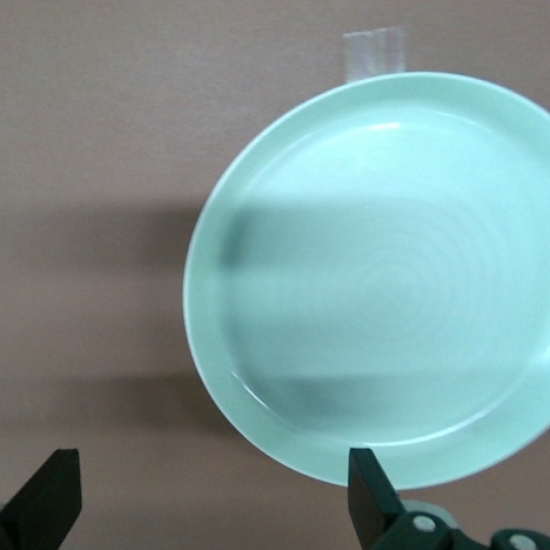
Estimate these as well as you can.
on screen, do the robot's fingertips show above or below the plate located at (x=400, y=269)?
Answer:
Below.
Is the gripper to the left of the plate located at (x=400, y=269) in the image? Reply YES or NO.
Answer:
YES.
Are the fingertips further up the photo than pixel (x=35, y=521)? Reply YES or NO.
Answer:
YES.
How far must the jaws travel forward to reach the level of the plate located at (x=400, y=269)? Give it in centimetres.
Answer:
4.9 cm.
